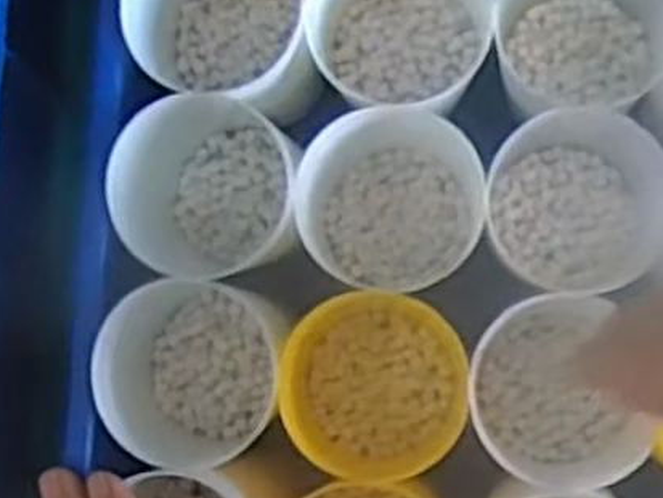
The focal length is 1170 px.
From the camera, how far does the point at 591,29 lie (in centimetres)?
45.5

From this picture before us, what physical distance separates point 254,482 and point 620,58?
0.21 m

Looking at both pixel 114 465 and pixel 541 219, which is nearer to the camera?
pixel 114 465

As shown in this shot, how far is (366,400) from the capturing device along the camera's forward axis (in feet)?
1.45

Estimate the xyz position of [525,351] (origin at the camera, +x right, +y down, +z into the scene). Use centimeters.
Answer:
(7.4, 3.9, 44.5)

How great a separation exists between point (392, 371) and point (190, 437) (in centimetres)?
7.9

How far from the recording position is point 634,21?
0.45m

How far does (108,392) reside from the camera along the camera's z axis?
39.2cm

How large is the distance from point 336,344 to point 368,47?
0.12 meters

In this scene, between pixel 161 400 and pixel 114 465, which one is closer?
pixel 114 465

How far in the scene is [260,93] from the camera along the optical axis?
1.357 ft

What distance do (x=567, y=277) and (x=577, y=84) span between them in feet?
0.24

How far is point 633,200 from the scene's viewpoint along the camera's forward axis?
44.2cm

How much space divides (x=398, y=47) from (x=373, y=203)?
0.06 m

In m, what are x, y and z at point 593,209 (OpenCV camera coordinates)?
(0.098, -0.015, 0.442)

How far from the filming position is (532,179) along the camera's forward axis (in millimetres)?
450

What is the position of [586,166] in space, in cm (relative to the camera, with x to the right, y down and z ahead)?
(9.7, -3.1, 44.7)

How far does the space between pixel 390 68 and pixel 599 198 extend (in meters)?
0.09

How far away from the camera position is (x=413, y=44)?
1.476 feet

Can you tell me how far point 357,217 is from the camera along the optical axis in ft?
1.49
